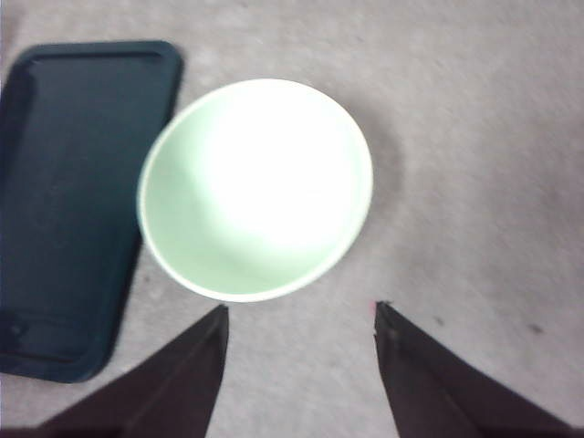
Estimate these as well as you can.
- the spot at (188, 395) camera distance: 0.090 m
- the spot at (367, 45) camera range: 0.318 m
- the spot at (100, 393) z distance from camera: 0.077 m
- the spot at (536, 76)-the spot at (117, 54) closer to camera: the spot at (536, 76)
- sensor-to-spot at (114, 206) distance: 0.307 m
- real distance the spot at (117, 54) to the spot at (367, 45): 0.209 m
- the spot at (100, 393) / the spot at (188, 395) distance: 0.019 m
